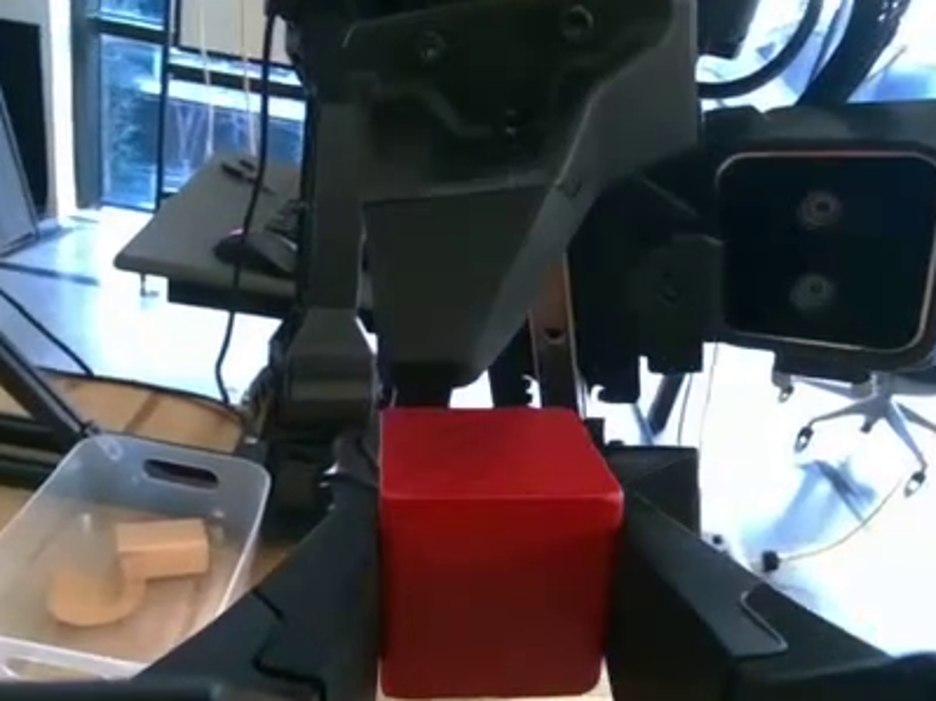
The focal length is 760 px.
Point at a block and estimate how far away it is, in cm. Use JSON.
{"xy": [163, 545], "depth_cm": 53.4}
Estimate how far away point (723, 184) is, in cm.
16.4
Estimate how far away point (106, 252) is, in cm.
326.0
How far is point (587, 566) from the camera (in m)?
0.092
